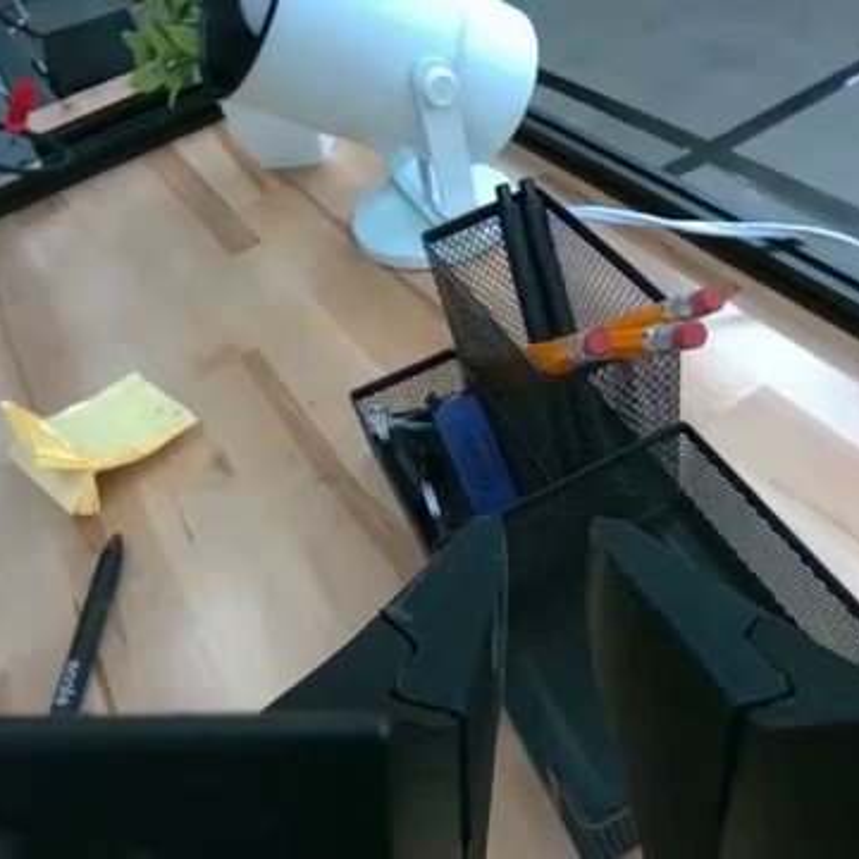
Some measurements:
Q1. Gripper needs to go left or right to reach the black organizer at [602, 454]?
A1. Right!

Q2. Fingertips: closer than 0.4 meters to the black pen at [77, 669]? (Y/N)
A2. Y.

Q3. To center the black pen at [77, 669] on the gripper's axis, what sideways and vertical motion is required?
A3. Move 17.3 centimeters left and 14.4 centimeters down.

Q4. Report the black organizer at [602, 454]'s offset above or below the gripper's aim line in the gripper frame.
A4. It's 5.3 centimeters down.

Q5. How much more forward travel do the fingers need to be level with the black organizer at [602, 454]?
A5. 16.1 centimeters ahead.

